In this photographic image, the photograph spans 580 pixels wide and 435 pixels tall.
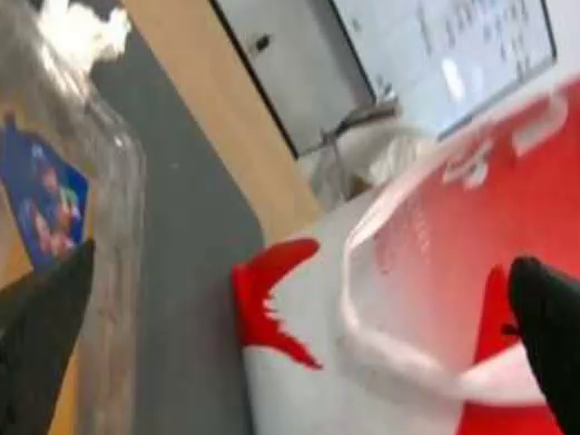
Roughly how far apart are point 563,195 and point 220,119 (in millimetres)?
387

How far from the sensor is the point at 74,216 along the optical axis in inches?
11.18

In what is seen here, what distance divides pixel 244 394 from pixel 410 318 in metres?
0.150

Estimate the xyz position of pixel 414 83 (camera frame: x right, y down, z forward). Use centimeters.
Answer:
(71.9, -57.9, 325.0)

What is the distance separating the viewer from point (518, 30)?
3043mm

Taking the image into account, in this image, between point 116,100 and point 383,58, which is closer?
point 116,100

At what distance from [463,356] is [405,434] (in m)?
0.046

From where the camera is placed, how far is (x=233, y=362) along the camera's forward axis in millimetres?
398

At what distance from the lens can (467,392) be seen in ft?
0.837

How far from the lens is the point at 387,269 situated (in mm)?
317

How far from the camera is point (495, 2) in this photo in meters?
2.968

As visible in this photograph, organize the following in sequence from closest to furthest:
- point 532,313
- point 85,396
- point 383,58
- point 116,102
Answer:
point 532,313 < point 85,396 < point 116,102 < point 383,58

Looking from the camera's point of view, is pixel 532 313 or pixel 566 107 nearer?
pixel 532 313

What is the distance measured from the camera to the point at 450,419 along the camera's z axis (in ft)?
0.887

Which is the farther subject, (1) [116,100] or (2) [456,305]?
(1) [116,100]

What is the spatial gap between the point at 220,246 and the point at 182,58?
0.169m

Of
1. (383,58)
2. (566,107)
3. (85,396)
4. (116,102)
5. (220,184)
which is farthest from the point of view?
(383,58)

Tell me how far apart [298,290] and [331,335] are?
46 mm

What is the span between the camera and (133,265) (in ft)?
1.053

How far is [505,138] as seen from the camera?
1.040 ft

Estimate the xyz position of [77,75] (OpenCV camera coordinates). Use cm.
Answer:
(-12.3, -6.2, 31.0)

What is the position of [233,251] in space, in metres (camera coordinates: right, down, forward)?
(-0.051, 0.023, 0.480)
